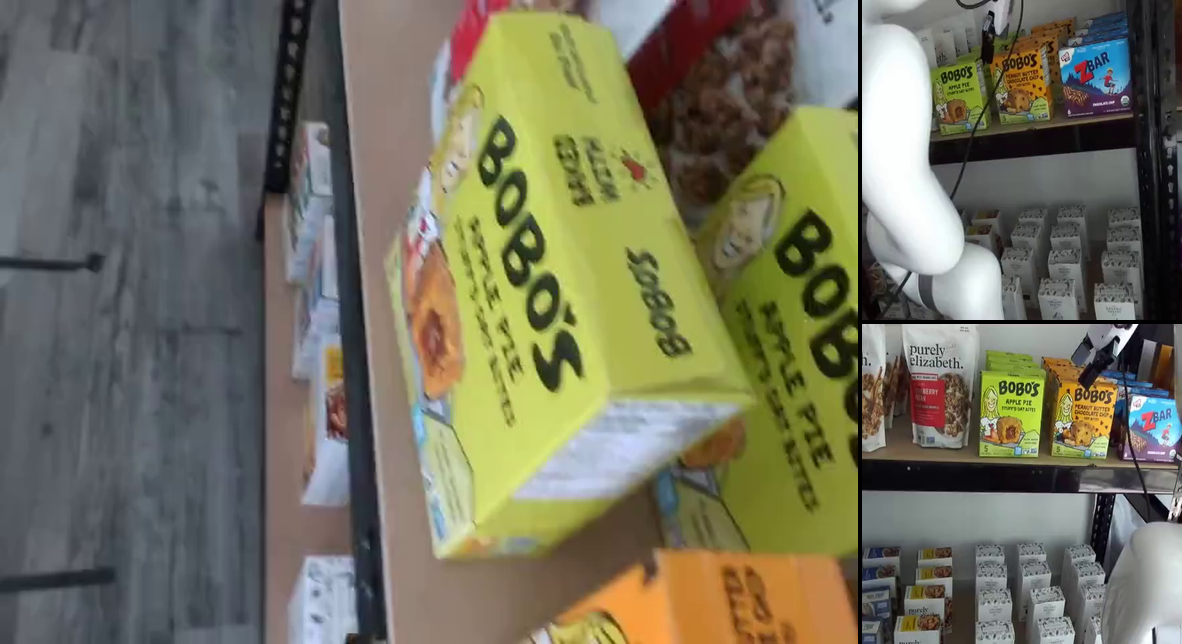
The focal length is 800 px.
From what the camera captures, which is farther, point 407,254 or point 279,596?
point 279,596

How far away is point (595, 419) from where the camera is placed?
22.3 cm

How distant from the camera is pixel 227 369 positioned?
45.30 inches

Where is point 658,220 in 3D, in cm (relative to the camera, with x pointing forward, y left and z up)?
(24.7, -6.7, 3.5)

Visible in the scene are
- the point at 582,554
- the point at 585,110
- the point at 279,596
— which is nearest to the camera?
the point at 585,110

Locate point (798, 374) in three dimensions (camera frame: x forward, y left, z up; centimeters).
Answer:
(28.6, -12.6, -1.3)

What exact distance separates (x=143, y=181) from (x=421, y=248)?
1.093 metres

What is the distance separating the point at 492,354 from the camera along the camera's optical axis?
0.275 meters

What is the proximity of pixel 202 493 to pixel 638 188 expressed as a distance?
0.909 meters

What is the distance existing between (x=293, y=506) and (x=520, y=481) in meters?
0.766

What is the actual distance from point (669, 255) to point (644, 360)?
0.130ft

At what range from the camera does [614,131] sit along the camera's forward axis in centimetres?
26.7

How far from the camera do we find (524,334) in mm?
254

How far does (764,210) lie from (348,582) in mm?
576

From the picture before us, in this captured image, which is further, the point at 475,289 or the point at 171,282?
the point at 171,282

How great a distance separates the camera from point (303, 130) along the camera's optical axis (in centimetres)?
106.8

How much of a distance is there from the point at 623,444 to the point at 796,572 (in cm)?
6.2

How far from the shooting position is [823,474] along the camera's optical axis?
27.2 centimetres

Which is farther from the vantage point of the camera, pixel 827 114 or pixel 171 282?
pixel 171 282

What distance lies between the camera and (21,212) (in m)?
1.223

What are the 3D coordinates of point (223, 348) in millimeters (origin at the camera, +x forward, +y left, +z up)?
(1168, 314, -17)

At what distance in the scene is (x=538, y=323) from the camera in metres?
0.247

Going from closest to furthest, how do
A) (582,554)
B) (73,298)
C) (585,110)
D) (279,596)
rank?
1. (585,110)
2. (582,554)
3. (279,596)
4. (73,298)
